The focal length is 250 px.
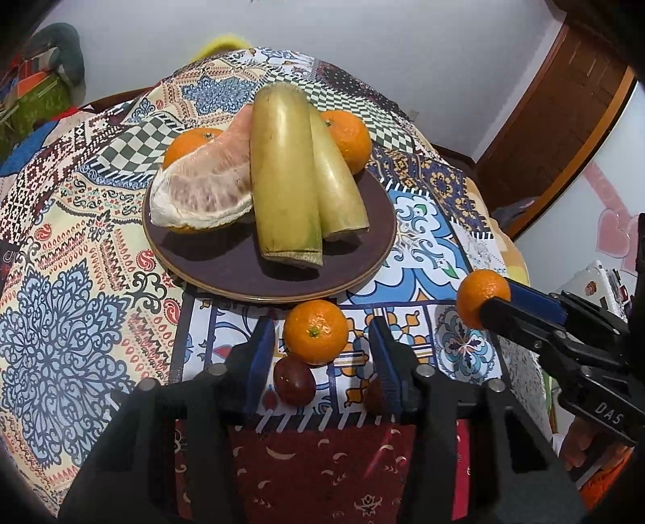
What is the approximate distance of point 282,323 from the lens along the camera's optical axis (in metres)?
0.138

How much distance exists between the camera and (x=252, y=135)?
0.126 m

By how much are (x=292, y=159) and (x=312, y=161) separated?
0.015 metres

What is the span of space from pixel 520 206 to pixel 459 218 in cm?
151.9

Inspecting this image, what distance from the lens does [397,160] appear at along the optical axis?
271 mm

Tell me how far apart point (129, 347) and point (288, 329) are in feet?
0.294

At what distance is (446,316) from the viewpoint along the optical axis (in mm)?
159

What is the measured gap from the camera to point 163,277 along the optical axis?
12.6 cm

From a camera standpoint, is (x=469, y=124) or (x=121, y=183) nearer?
(x=121, y=183)

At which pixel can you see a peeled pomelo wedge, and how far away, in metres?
[206, 190], 0.121 metres

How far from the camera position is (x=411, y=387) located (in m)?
0.069

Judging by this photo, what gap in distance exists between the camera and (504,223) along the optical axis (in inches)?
52.16

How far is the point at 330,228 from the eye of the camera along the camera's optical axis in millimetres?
147

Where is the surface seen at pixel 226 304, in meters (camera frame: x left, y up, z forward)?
(0.055, -0.025, 0.132)

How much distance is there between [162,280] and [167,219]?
0.042m

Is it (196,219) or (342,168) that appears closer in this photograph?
(196,219)

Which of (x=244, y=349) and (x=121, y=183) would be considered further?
(x=121, y=183)

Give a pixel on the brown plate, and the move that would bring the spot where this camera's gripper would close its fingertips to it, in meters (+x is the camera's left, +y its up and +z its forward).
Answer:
(242, 262), offset (0.049, 0.034, 0.015)

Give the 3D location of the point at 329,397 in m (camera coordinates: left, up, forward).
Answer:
(-0.003, -0.071, 0.115)
